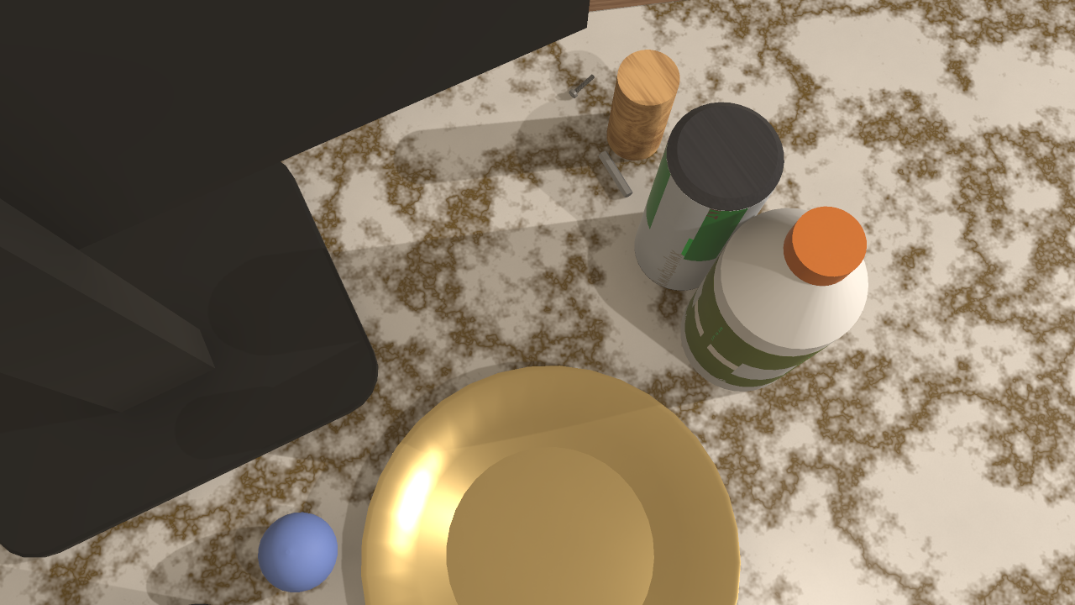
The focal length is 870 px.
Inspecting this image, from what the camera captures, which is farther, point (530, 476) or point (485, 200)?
point (485, 200)

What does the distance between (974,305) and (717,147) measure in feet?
0.736

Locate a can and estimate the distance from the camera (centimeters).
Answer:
(705, 191), 38.3 centimeters

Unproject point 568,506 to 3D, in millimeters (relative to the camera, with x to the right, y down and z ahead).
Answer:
(17, 111, 473)

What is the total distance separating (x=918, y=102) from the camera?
54.5 centimetres

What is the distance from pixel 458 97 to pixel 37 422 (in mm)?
304

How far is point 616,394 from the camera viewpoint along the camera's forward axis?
1.555 feet

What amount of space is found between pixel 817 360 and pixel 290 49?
33.7 centimetres

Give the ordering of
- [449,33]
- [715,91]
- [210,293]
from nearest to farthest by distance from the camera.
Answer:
1. [449,33]
2. [210,293]
3. [715,91]

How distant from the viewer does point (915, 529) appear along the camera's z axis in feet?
1.559

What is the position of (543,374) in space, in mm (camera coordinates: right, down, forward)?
(3, 39, 475)

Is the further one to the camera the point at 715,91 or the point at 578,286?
the point at 715,91

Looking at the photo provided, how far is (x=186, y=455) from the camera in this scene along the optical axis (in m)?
0.473

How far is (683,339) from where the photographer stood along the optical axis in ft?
1.630

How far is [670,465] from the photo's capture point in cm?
46.9

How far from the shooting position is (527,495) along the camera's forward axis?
474 mm

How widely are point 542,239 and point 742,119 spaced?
161 millimetres

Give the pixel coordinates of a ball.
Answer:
(297,552)

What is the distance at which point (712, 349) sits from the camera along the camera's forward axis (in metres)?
0.448
